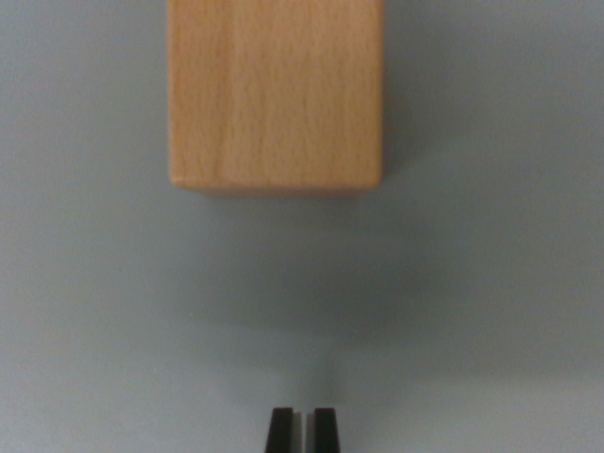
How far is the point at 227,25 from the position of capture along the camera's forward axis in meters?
0.12

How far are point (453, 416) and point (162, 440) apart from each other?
8.2cm

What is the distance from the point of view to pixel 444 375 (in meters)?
0.16

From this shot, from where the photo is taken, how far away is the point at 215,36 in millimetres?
117

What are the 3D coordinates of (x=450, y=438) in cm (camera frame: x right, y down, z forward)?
(4.1, 5.8, 16.4)

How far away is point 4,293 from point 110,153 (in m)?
0.05

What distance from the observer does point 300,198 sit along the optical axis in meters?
0.16

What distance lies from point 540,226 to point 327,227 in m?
0.06

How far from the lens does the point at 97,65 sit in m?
0.16

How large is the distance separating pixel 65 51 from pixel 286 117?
0.261 feet

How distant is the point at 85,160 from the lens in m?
0.16

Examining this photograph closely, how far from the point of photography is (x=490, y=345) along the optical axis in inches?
6.47

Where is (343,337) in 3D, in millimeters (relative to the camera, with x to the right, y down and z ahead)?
(11, 30, 163)

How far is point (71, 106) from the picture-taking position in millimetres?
160

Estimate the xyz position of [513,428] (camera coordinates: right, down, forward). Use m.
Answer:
(0.059, 0.056, 0.165)

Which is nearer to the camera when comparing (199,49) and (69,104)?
(199,49)

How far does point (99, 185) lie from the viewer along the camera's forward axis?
161 mm

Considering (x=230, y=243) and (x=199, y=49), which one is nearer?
(x=199, y=49)

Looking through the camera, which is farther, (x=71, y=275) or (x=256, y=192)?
(x=71, y=275)

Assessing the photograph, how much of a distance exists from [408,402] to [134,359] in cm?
7.8

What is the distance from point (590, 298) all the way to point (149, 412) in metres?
0.13
